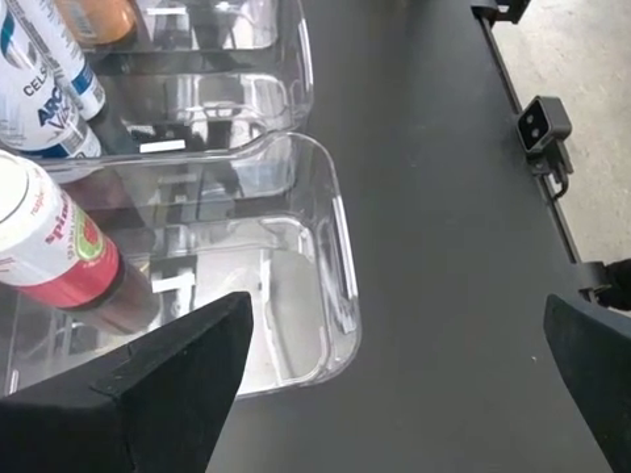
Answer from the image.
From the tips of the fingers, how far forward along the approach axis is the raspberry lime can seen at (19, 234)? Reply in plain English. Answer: About 11.8 cm.
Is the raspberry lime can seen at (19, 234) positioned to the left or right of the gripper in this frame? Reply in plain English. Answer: Left, as far as I can tell.
